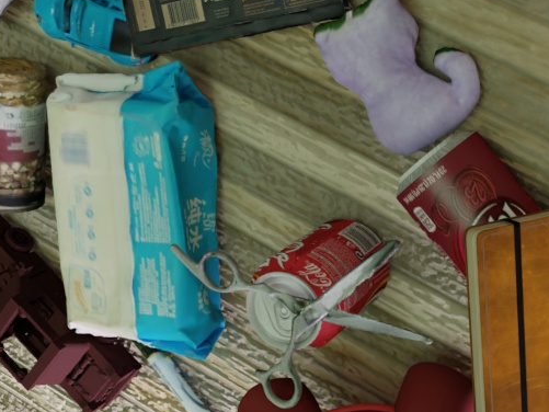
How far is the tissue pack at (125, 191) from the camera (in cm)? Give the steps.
Edges: (175, 61), (192, 359)
Physical span ≈ 21.2 cm
Apparent span = sqrt((192 - 175)^2 + (359 - 61)^2) = 298 px
Focal length ≈ 1010 px
Depth = focal length * physical span / apparent span = 1010 * 21.2 / 298 = 71.9 cm
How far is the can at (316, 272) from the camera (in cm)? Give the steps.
Edges: (258, 337), (375, 231)
Physical span ≈ 10.1 cm
Apparent span = sqrt((375 - 258)^2 + (337 - 231)^2) = 158 px
Depth = focal length * physical span / apparent span = 1010 * 10.1 / 158 = 64.6 cm
